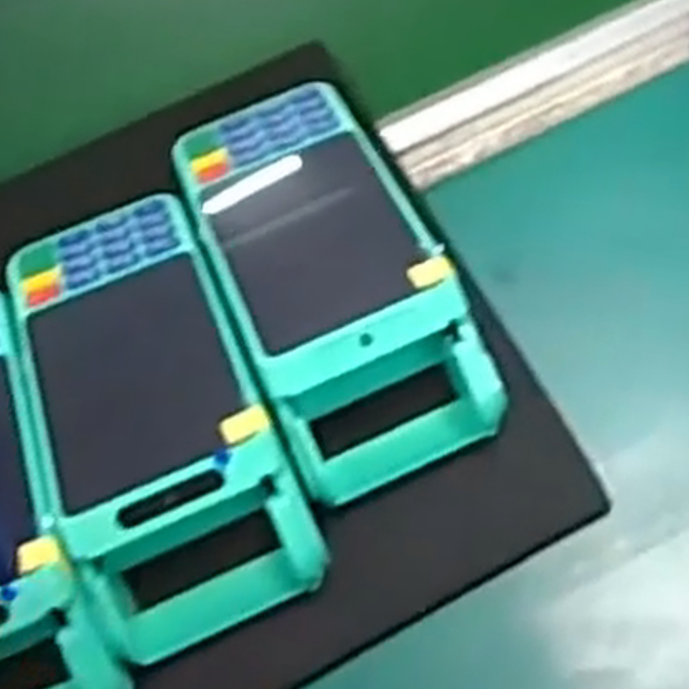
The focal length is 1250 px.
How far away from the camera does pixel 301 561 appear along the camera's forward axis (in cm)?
43.6

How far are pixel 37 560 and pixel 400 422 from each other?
13.9 cm

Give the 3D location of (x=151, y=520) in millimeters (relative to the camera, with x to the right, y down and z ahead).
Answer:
(-62, 56, 422)

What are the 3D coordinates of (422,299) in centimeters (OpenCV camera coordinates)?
(2.8, -1.6, 43.6)

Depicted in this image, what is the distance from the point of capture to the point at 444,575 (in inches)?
18.44

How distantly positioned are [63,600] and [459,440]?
146 millimetres

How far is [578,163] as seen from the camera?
0.532 meters

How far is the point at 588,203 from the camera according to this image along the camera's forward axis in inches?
20.62

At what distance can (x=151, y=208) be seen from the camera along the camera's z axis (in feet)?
1.667

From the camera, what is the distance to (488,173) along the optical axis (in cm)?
53.3

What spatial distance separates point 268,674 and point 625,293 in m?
0.203

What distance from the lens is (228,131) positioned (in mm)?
523

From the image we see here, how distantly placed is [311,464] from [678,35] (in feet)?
0.859

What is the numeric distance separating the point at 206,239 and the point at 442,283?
0.103 m

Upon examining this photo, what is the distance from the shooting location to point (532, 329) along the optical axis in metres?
0.504

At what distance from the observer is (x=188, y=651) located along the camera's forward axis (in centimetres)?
45.3

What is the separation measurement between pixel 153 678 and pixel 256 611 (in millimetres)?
40

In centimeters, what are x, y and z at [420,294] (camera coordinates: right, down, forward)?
(2.7, -1.8, 43.6)
